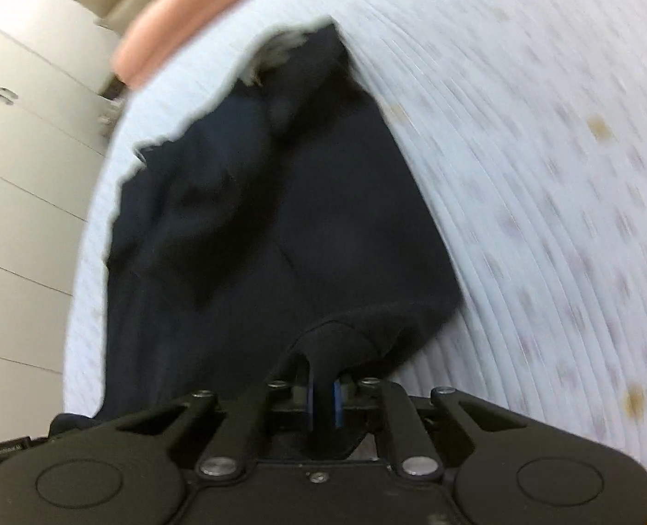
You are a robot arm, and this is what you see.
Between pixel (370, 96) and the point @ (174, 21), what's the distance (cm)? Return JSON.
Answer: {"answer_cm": 102.7}
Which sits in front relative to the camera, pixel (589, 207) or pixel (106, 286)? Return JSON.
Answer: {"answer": "pixel (589, 207)"}
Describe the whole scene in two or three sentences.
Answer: A black two-fingered gripper at the bottom of the view is pinching a piece of black cloth. The cloth lies spread out, with some wrinkles, on a whitish ribbed fabric with faint spots. At the upper left are a peach-coloured object and a pale tiled floor, and the image is slightly blurry.
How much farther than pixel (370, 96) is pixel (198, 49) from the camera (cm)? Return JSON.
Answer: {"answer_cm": 47.6}
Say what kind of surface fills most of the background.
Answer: It is a whitish, ribbed fabric surface with a faint spotted pattern, like a bedspread.
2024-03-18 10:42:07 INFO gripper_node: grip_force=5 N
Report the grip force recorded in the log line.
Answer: 5 N
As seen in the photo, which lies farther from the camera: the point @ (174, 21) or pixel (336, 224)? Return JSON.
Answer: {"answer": "point @ (174, 21)"}
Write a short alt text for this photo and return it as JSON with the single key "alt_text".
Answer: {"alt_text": "A black gripper holding the edge of a dark piece of fabric on a pale, patterned quilted surface"}
